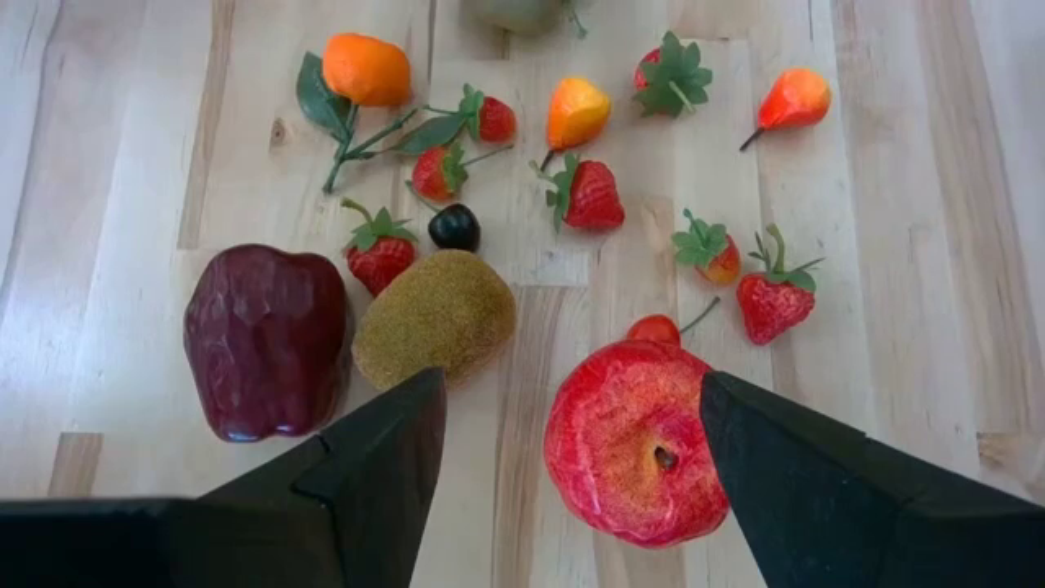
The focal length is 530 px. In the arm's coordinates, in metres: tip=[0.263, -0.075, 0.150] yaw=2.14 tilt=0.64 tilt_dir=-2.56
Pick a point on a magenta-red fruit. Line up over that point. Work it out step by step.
Magenta-red fruit: pixel (635, 440)
Where the gripper would land: (558, 419)
Error right in the picture ≈ 0.027 m
Error up in the picture ≈ -0.008 m
Picture right, in the arm's axes = (cos(yaw), sin(yaw)) = (cos(2.14), sin(2.14)) = (-0.539, 0.842)
Picture up, in the arm's axes = (-sin(yaw), cos(yaw)) = (-0.842, -0.539)
Move = error right × picture right + error up × picture up = 0.027 × (-0.539, 0.842) + (-0.008) × (-0.842, -0.539) = (-0.008, 0.027) m
Goal = tip + move = (0.263, -0.075) + (-0.008, 0.027) = (0.255, -0.048) m
Distance to move = √((-0.008)² + 0.027²) = 0.028 m
Lined up before the move (within 0.02 m)? 0.028 ≥ 0.02, so no
